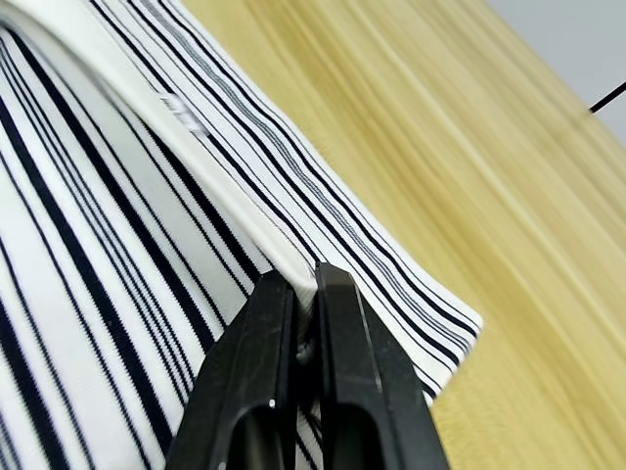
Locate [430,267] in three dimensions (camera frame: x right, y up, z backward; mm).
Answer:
(73, -10, -183)

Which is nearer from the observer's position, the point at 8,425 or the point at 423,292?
the point at 8,425

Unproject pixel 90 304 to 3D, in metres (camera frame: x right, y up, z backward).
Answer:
(-0.076, -0.018, -0.101)

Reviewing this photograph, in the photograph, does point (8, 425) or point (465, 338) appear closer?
point (8, 425)

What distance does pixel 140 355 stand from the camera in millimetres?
98

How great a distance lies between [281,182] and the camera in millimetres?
166

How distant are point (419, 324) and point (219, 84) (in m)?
0.18

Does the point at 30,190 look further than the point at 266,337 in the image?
Yes

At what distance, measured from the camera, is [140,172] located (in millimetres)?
129

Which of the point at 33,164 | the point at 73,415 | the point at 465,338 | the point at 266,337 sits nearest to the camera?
the point at 266,337

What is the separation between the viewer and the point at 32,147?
0.390 ft

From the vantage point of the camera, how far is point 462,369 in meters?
0.15

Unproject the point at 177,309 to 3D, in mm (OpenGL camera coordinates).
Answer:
(-49, -21, -107)

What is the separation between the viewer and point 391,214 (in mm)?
189

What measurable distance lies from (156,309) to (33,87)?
12.3 centimetres

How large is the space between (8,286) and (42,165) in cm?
5.1

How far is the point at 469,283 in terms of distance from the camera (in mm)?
192

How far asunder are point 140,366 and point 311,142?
0.503ft

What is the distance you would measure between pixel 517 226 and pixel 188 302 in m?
0.27

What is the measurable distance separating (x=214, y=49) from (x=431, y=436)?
0.23m

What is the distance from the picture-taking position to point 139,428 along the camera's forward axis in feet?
0.30

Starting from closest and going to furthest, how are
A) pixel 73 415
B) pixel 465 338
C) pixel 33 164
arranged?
1. pixel 73 415
2. pixel 33 164
3. pixel 465 338

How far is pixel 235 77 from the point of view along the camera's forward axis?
0.629 ft
